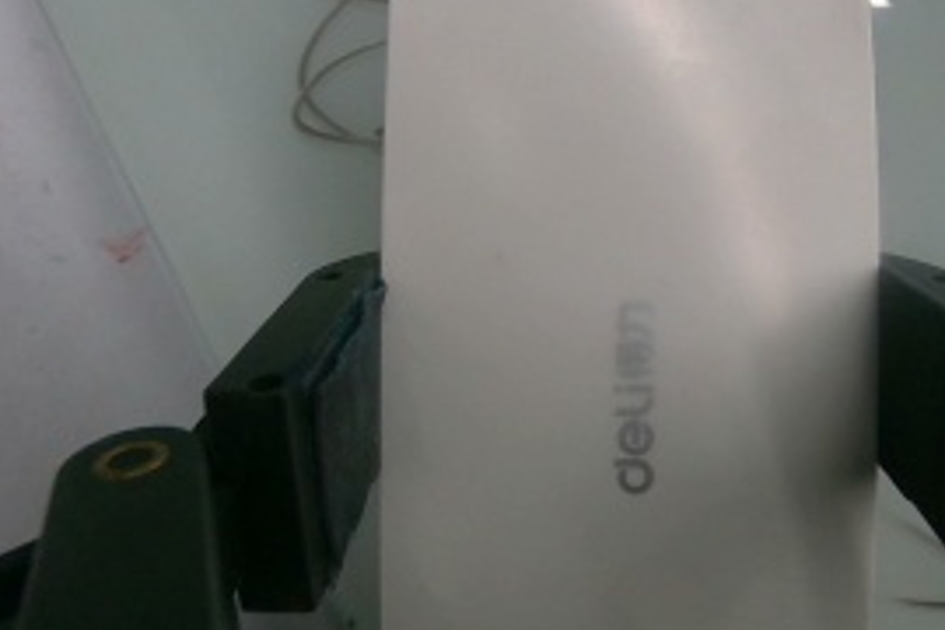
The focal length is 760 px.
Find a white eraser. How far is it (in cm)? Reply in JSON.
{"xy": [631, 194], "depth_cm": 9.4}
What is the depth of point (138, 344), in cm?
13.7
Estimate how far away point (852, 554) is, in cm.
9.4
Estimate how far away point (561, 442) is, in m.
0.092
